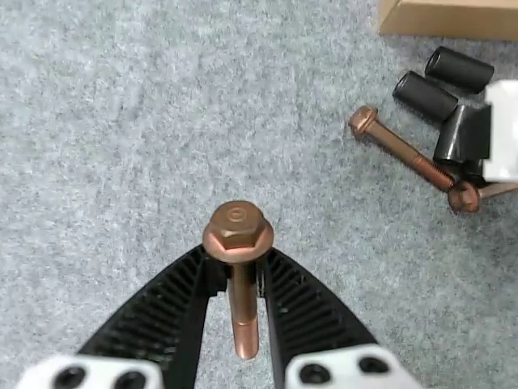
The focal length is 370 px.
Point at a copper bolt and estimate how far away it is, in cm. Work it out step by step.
Pixel: (364, 121)
Edges: (354, 113), (439, 189)
Apparent span = √((439 - 354)² + (189 - 113)²) = 114 px
Actual span ≈ 7.1 cm
Depth = focal length · actual span / apparent span = 370 · 7.1 / 114 = 23.0 cm
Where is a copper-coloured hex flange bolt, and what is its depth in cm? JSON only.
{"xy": [238, 234], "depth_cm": 11.2}
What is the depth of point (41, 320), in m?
0.244
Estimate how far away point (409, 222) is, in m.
0.229
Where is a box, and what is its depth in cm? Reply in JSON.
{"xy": [477, 19], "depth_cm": 21.0}
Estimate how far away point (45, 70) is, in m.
0.249
